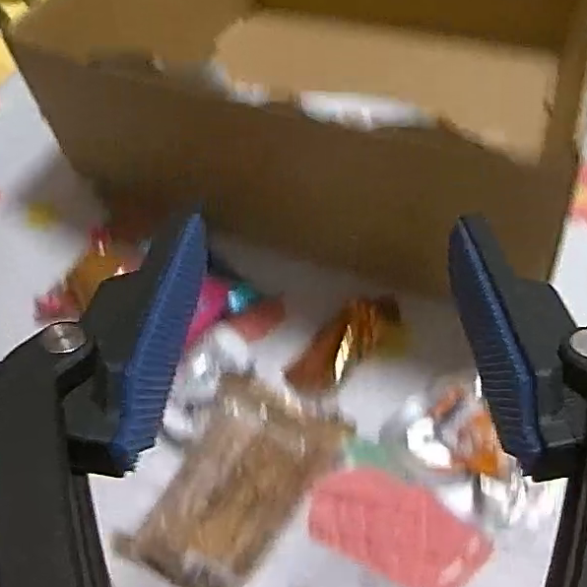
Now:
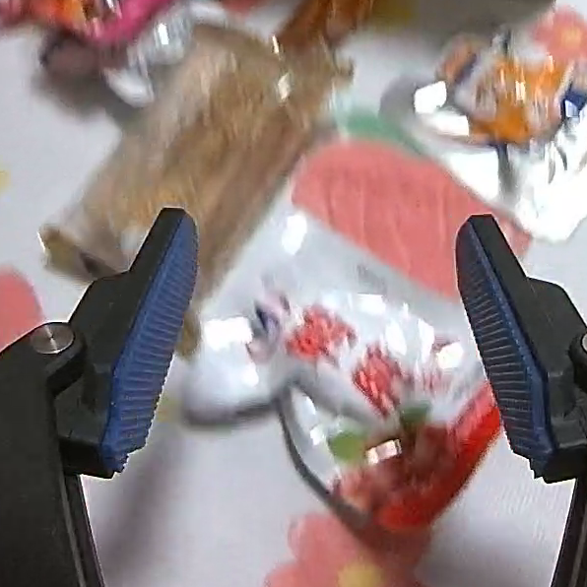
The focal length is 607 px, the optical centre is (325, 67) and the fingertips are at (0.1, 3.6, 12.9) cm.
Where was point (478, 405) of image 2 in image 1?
out of view
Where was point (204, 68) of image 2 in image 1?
[236, 430]
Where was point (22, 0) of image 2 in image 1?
[60, 302]
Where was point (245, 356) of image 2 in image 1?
out of view
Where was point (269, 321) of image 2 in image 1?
out of view
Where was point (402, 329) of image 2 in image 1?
out of view
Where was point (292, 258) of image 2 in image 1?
[309, 571]
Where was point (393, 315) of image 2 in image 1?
out of view
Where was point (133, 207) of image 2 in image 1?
[186, 537]
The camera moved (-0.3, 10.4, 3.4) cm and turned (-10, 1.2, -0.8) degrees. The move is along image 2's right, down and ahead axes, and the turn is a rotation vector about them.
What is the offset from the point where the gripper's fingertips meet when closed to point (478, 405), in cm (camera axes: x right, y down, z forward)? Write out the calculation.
In image 1: out of view, so can't triangulate
Depth by eye: about 13.3 cm
Right of the camera: about 3.9 cm
Down from the camera: about 8.6 cm
From the fingertips = (right, down, depth) - fingertips = (3.9, 8.6, 13.3) - (0.1, 3.6, 12.9) = (3.8, 5.0, 0.4) cm
Would closing now pinch that exact spot? no
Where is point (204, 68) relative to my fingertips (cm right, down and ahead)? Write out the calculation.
In image 1: (236, 430)
Lens distortion: too large to triangulate
Depth by eye: about 18.9 cm
Right of the camera = (x - centre x) * depth / focal length = (204 - 325) * 18.9 / 607 = -3.8 cm
Down from the camera = (y - centre y) * depth / focal length = (68 - 67) * 18.9 / 607 = 0.0 cm
From the fingertips = (right, down, depth) - fingertips = (-3.8, 0.0, 18.9) - (0.1, 3.6, 12.9) = (-3.9, -3.6, 6.0) cm
Would closing now pinch that exact spot? no
